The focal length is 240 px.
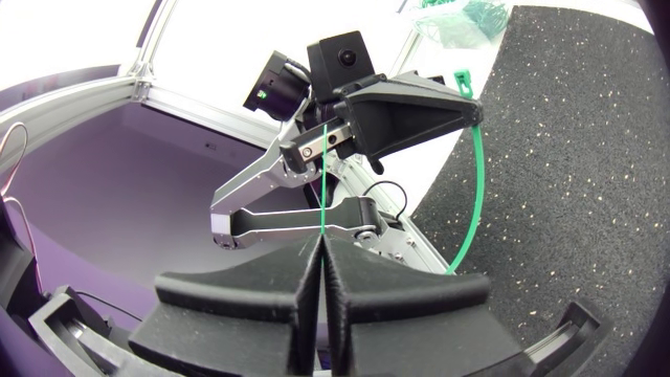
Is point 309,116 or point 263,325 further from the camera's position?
point 309,116

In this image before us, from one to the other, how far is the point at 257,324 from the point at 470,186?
1.430 ft

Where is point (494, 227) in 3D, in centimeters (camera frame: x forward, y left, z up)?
(30.7, -27.3, -8.2)

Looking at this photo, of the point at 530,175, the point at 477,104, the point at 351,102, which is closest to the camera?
the point at 477,104

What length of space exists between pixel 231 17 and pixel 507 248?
84.5 centimetres

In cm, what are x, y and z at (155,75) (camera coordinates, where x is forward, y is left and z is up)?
(53.9, 51.4, 30.6)

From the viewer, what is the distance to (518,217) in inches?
10.70

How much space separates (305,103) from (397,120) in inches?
4.43

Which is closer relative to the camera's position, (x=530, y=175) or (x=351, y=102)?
(x=351, y=102)

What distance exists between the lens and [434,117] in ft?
0.411

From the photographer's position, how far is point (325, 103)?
0.204m

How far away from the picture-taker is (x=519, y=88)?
1.012ft

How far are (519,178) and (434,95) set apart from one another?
12.09 inches

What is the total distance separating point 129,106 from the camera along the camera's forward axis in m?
1.972

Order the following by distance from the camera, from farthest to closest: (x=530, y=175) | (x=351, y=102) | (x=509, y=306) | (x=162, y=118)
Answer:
(x=162, y=118) > (x=530, y=175) > (x=509, y=306) > (x=351, y=102)

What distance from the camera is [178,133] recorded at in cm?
226.9

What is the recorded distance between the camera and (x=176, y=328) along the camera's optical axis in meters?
0.030

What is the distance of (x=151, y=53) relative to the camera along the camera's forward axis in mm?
491

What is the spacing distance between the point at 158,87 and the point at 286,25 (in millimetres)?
419

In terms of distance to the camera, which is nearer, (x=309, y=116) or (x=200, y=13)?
(x=309, y=116)

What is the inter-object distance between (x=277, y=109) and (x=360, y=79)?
0.310ft

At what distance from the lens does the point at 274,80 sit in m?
0.220

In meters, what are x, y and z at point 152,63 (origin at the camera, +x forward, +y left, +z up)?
(0.519, 0.523, 0.343)
